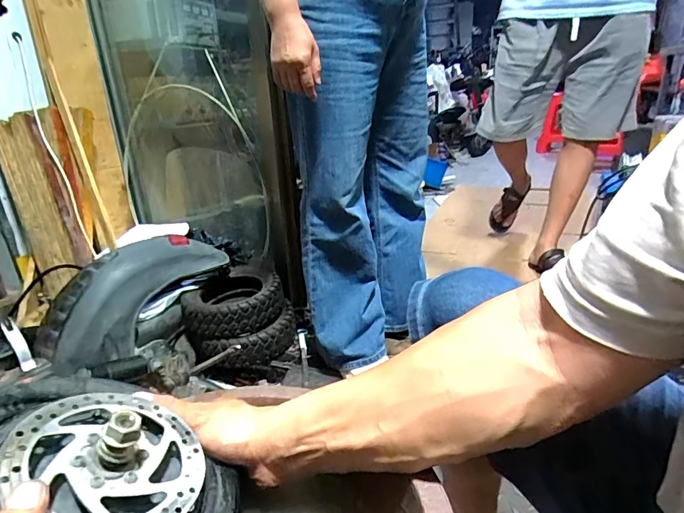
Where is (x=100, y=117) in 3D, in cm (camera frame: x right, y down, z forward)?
(-72.5, -41.5, 131.2)

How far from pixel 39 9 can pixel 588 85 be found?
158.9 centimetres

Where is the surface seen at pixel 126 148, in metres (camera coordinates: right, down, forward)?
(-0.690, -0.347, 1.402)

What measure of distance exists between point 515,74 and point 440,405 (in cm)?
133.3

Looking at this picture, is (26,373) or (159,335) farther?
(159,335)

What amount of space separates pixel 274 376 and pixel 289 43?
0.815m

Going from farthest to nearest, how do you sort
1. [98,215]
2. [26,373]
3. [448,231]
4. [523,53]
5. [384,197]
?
1. [448,231]
2. [523,53]
3. [98,215]
4. [384,197]
5. [26,373]

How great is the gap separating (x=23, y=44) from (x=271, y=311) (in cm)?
99.2

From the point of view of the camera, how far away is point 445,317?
1.524ft

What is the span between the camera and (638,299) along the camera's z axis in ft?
0.824

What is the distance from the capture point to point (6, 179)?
1.119m

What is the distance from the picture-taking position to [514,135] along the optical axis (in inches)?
58.06

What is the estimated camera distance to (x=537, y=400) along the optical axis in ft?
0.973

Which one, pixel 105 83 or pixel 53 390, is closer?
pixel 53 390

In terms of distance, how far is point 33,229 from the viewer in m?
1.100

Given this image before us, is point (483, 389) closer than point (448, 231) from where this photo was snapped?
Yes

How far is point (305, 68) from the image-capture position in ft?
2.396

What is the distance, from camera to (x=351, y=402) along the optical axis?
1.187 ft

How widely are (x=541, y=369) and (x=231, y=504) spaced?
265 millimetres

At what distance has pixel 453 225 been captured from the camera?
202.4cm

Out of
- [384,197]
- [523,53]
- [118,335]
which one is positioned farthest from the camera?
[523,53]

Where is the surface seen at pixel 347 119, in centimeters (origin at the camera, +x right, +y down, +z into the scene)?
(1.1, -26.1, 83.1)

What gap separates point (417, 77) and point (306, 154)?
30.7 centimetres
